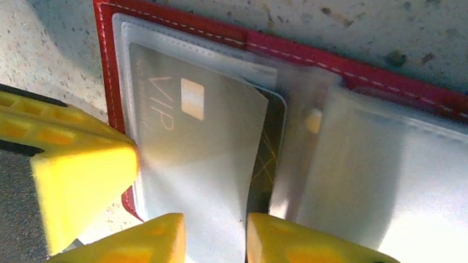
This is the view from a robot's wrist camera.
> To narrow the gap between the snap stud located at (x=311, y=120) and the silver card located at (x=192, y=155) by nudging only the silver card located at (x=192, y=155), which side of the silver card located at (x=192, y=155) do you touch, left or right, in the camera's view?
left
> Which should a helper touch first if told to work through the objects from left to right in this photo, the silver card located at (x=192, y=155) or the snap stud located at (x=311, y=120)?
the silver card
